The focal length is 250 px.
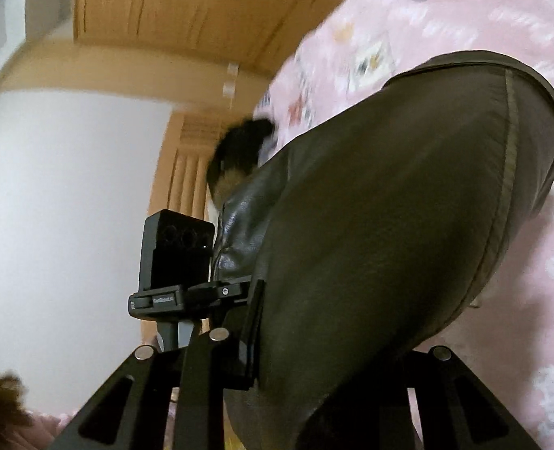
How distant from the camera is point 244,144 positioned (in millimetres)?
1110

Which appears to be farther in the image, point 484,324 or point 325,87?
point 325,87

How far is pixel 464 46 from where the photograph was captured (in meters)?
0.286

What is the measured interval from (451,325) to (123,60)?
2218mm

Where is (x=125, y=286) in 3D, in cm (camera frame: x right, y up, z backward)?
(-74.9, -30.0, -104.3)

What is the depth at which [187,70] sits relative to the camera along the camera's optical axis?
1.534 meters

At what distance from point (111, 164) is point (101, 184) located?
13.1cm

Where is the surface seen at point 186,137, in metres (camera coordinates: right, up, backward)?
(-0.540, 0.517, -1.358)

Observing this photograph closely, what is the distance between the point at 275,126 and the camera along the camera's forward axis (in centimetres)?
102.4

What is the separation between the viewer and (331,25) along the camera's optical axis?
2.321 feet

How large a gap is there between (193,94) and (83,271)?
1307mm

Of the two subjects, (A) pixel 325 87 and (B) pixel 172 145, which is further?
(B) pixel 172 145

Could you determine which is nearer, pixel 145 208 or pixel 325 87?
pixel 325 87

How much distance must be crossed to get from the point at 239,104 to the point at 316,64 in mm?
1000

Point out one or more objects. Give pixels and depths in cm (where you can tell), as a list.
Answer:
- jacket (393, 239)
- wooden headboard (187, 170): 129.7 cm

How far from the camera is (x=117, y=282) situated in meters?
1.027

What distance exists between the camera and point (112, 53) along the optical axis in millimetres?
1241

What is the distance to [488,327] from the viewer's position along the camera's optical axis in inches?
9.62
